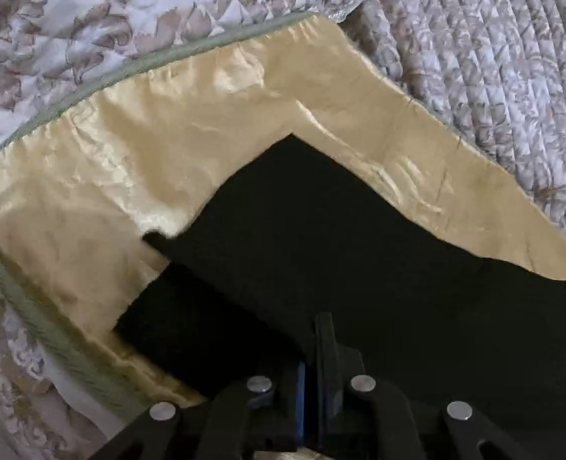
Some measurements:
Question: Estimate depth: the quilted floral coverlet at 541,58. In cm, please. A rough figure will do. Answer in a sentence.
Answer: The quilted floral coverlet at 541,58 lies at roughly 32 centimetres from the camera.

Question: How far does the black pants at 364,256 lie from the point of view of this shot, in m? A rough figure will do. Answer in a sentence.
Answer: Relative to the camera, the black pants at 364,256 sits at a depth of 0.17 metres.

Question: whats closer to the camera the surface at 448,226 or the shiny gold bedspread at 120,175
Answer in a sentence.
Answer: Of the surface at 448,226 and the shiny gold bedspread at 120,175, the lower depth value goes to the shiny gold bedspread at 120,175.

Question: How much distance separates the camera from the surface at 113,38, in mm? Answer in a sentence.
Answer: The surface at 113,38 lies at roughly 160 millimetres from the camera.

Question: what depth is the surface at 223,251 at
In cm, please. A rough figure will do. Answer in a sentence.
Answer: The surface at 223,251 lies at roughly 14 centimetres from the camera.

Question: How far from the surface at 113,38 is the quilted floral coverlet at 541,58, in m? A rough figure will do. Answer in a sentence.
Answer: Measured point to point, the quilted floral coverlet at 541,58 and the surface at 113,38 are 0.58 metres apart.

